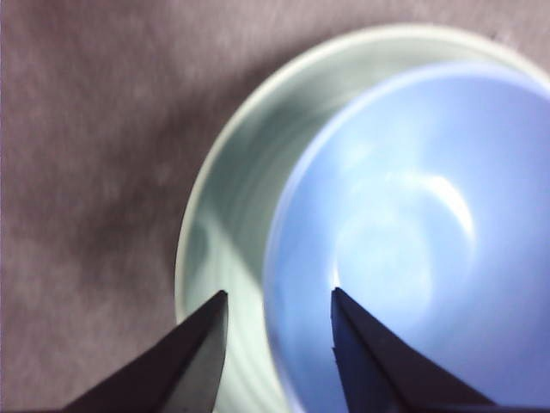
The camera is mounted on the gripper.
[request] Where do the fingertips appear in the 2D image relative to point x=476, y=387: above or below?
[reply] The fingertips appear above point x=476, y=387 in the 2D image.
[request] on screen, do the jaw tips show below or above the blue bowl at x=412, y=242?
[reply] The jaw tips appear below the blue bowl at x=412, y=242 in the picture.
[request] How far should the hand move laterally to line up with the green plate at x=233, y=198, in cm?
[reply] Something like 2.0 cm left.
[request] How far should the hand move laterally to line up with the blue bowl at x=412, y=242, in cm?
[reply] Something like 5.7 cm right.
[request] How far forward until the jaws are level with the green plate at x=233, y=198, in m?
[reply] 0.040 m forward.
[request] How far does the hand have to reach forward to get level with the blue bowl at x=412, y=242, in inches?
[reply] 2.1 in more.
